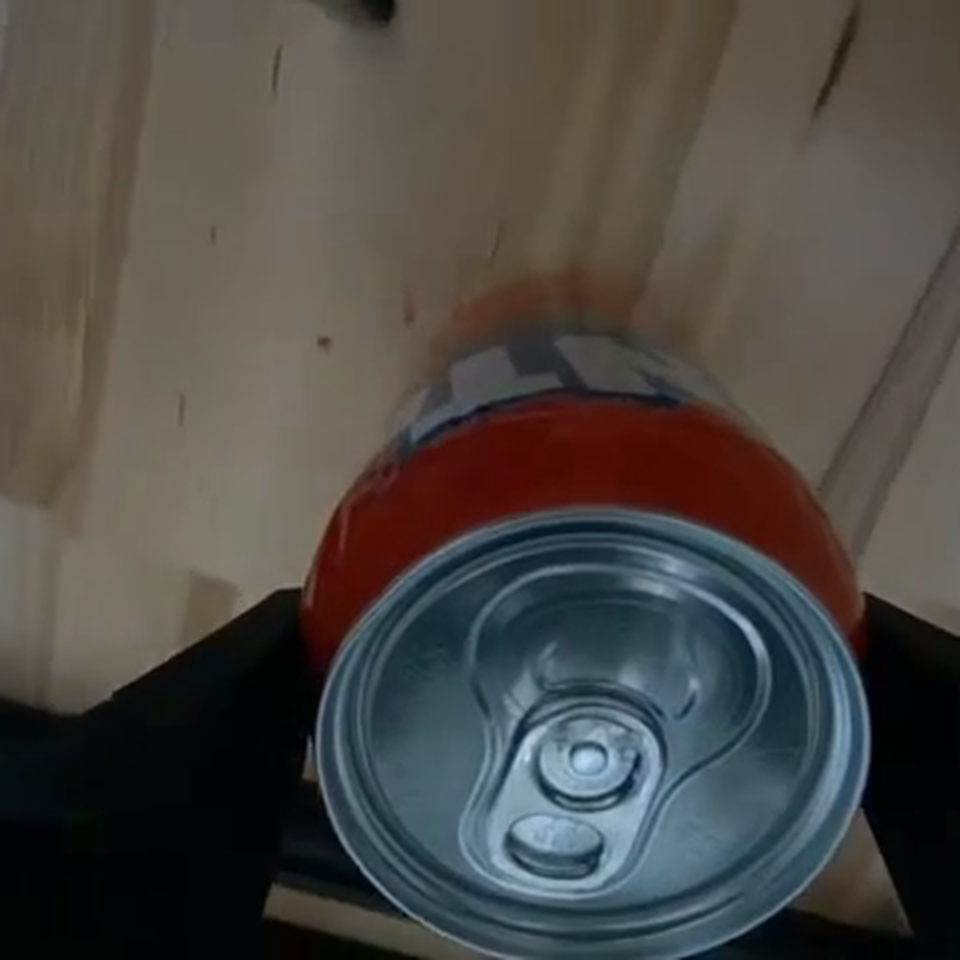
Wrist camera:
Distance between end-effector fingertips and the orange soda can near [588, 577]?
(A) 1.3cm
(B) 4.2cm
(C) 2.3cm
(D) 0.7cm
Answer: (C) 2.3cm
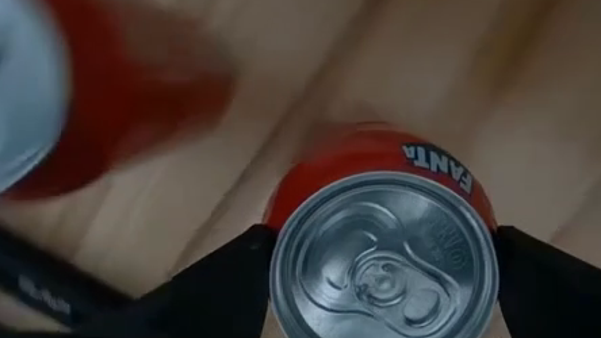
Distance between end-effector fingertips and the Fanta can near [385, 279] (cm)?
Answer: 0.9cm
